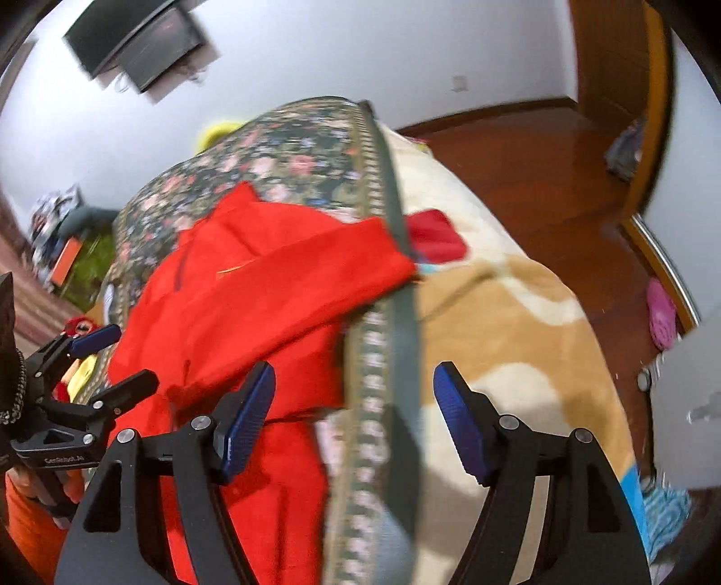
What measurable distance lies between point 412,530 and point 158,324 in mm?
379

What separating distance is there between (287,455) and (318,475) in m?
0.029

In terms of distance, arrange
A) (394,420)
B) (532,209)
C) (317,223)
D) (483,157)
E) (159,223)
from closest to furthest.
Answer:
(394,420)
(317,223)
(159,223)
(532,209)
(483,157)

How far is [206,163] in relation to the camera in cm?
57.7

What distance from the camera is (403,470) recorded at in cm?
16.3

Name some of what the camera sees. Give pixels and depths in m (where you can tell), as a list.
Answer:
- beige blanket (518, 337): 0.178 m
- wooden floor (540, 171): 0.913 m
- pink slipper (660, 315)
- jacket (270, 288): 0.274 m
- wall screen (135, 45)

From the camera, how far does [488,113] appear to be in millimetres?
1183

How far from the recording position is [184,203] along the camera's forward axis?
529 millimetres

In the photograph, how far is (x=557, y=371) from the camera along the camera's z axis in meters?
0.157

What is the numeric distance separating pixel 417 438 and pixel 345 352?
9.7cm

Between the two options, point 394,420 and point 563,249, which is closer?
point 394,420

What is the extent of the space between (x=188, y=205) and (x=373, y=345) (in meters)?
0.551

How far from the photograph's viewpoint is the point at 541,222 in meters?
0.800

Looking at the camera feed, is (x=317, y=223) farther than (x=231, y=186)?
No

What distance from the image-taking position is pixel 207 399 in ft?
0.780

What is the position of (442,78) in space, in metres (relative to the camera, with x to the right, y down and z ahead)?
(0.460, -1.120, 1.033)

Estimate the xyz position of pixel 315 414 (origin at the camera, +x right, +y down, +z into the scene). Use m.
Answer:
(-0.031, 0.099, 0.217)

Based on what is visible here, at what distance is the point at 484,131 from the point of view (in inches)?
45.52
